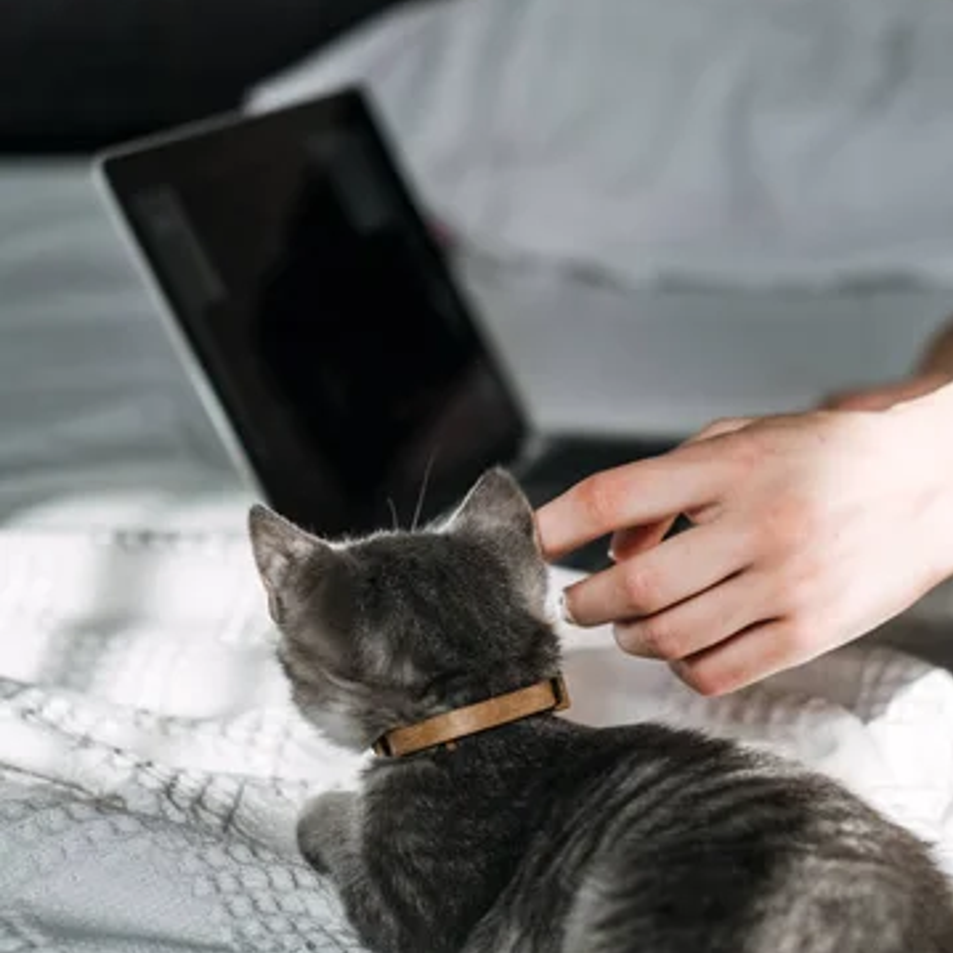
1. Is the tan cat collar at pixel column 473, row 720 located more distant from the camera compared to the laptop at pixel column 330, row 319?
no
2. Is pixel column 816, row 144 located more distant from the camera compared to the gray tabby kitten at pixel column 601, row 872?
yes
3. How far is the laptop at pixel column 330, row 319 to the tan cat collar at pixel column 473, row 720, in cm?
44.4cm
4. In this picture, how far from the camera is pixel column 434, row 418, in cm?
131.3cm
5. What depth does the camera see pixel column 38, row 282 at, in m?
1.703m
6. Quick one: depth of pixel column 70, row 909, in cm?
83.4cm
